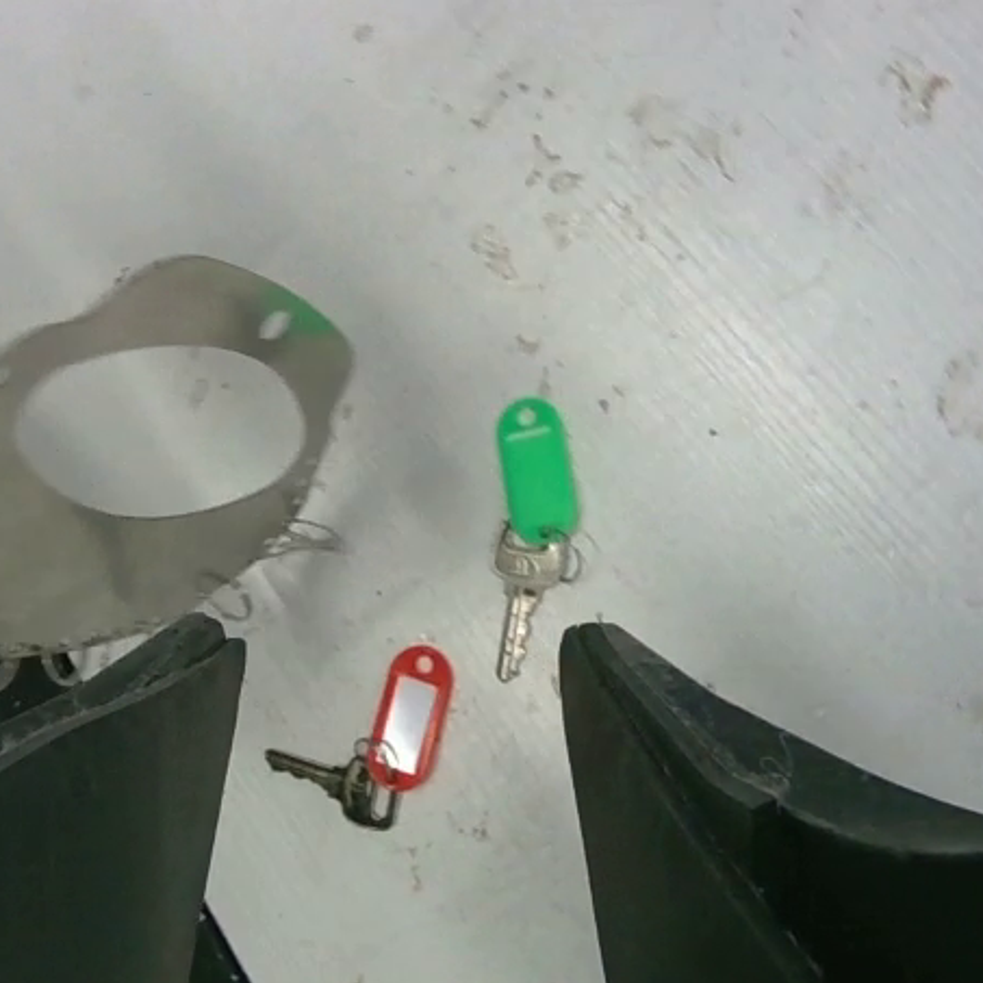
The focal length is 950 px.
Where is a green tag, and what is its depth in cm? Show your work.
Position in the image: (532, 435)
Edge pixels: (525, 400), (548, 541)
Span in the image = √((548 - 525)² + (541 - 400)²) = 143 px
True span ≈ 4.7 cm
Depth = focal length × true span / span in the image = 950 × 4.7 / 143 = 31.2 cm
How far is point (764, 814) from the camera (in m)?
0.070
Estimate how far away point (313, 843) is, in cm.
33.1
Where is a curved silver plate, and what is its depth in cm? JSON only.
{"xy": [46, 576], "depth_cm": 19.4}
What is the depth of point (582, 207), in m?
0.309
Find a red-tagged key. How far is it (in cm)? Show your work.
Position in the image: (417, 688)
Edge pixels: (391, 788), (428, 647)
Span in the image = √((428 - 391)² + (788 - 647)²) = 146 px
True span ≈ 4.9 cm
Depth = focal length × true span / span in the image = 950 × 4.9 / 146 = 31.9 cm
